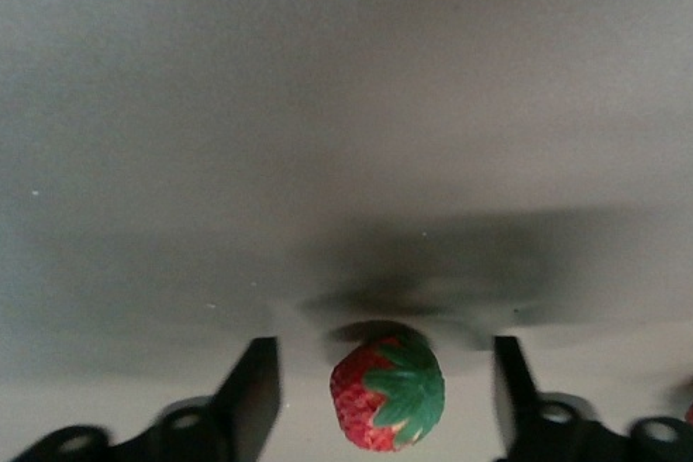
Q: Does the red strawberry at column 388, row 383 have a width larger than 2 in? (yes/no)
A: No
